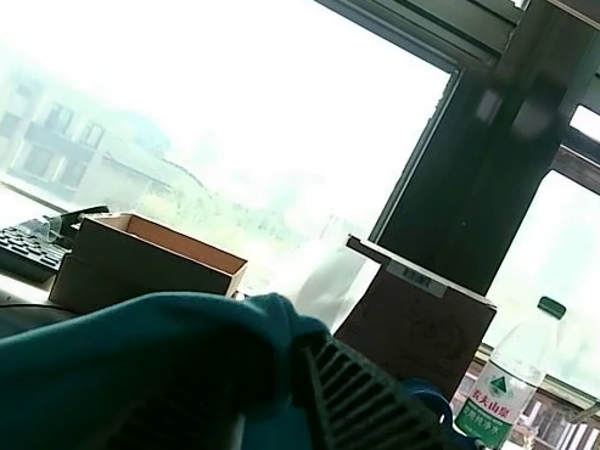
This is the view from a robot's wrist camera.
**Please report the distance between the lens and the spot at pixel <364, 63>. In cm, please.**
80.3 cm

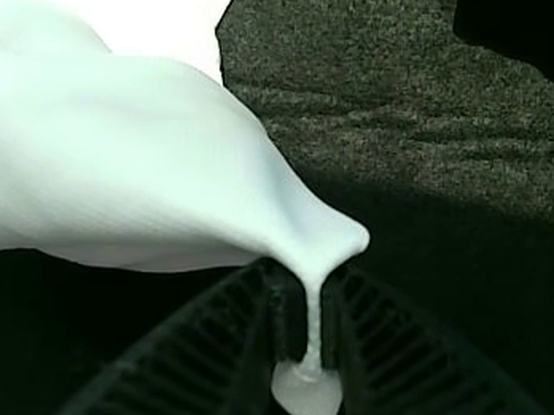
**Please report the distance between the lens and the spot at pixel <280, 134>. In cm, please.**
22.4 cm

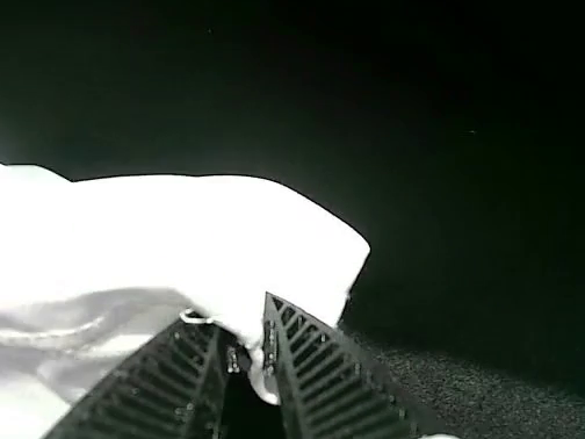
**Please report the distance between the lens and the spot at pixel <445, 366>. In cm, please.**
21.7 cm

